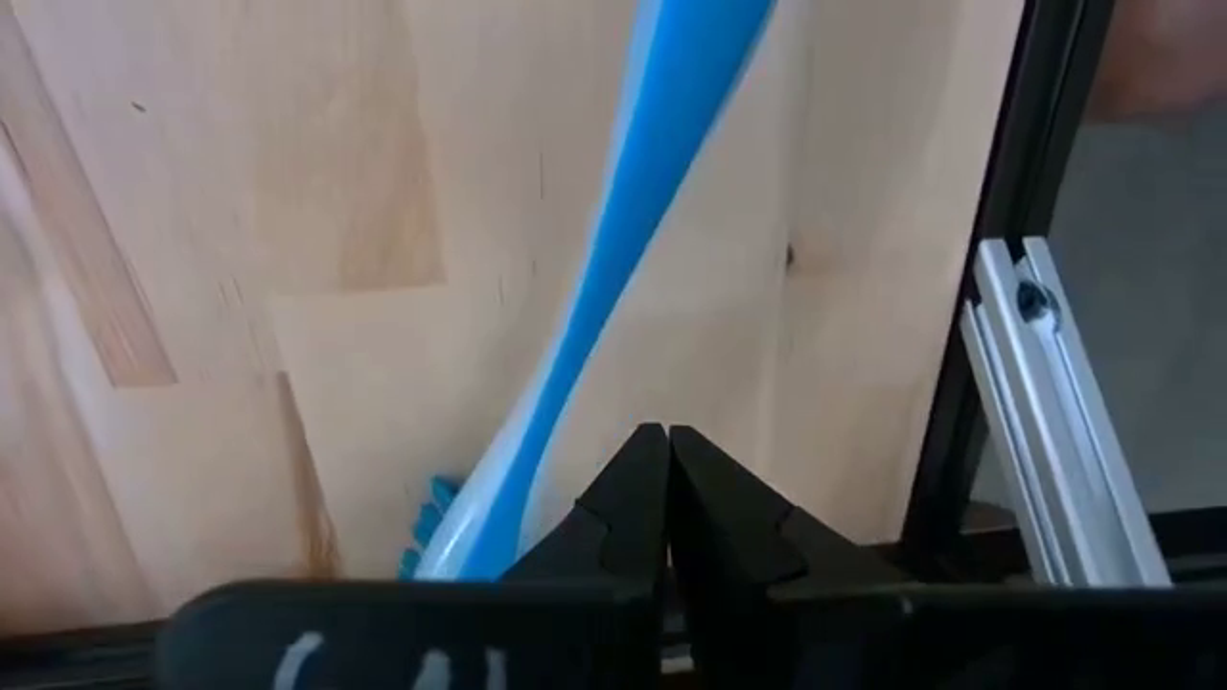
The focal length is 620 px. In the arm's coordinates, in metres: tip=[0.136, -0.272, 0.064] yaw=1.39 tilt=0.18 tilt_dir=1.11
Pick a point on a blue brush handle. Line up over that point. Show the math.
Blue brush handle: pixel (696, 35)
Spot straight below the gripper: (616, 331)
Error right in the picture ≈ 0.006 m
Error up in the picture ≈ 0.067 m
Picture right, in the arm's axes = (cos(yaw), sin(yaw)) = (cos(1.39), sin(1.39)) = (0.180, 0.984)
Picture up, in the arm's axes = (-sin(yaw), cos(yaw)) = (-0.984, 0.180)
Move = error right * picture right + error up * picture up = 0.006 * (0.180, 0.984) + 0.067 * (-0.984, 0.180) = (-0.065, 0.018) m
Goal = tip + move = (0.136, -0.272) + (-0.065, 0.018) = (0.071, -0.254) m
Distance to move = sqrt((-0.065)^2 + 0.018^2) = 0.067 m
Lined up before the move (within 0.02 m)? 0.067 >= 0.02, so no
